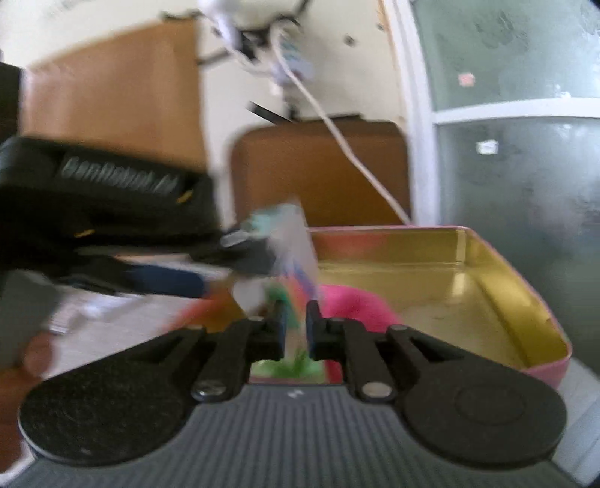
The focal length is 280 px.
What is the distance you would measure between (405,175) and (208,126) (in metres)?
0.384

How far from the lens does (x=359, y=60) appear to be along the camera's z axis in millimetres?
459

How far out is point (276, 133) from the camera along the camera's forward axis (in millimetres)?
450

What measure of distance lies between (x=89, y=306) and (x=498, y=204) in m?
0.669

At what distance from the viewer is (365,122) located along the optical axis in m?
0.482

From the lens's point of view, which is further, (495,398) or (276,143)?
(276,143)

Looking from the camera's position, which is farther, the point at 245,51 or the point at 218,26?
the point at 245,51

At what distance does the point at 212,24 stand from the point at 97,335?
21.56 inches

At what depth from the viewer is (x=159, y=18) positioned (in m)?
0.363

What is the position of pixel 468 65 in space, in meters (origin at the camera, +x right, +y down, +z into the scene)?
(0.267, -0.268, 0.307)

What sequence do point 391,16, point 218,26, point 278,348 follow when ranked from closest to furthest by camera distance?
1. point 278,348
2. point 218,26
3. point 391,16

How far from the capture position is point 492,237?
350mm

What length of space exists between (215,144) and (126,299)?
12.06 inches

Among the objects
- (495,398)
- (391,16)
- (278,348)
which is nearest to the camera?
(495,398)

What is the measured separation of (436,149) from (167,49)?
522 millimetres

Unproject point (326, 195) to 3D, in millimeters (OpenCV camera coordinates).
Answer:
(56, -77, 487)

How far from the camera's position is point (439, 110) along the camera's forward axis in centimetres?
41.2

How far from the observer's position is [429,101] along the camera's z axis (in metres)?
0.421

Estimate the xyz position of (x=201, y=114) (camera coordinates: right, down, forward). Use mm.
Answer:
(-162, -219, 437)

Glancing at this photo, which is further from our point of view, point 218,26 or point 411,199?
point 411,199

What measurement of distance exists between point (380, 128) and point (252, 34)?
0.299m

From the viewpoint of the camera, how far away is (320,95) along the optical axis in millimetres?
466

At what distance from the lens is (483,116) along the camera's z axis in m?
0.314
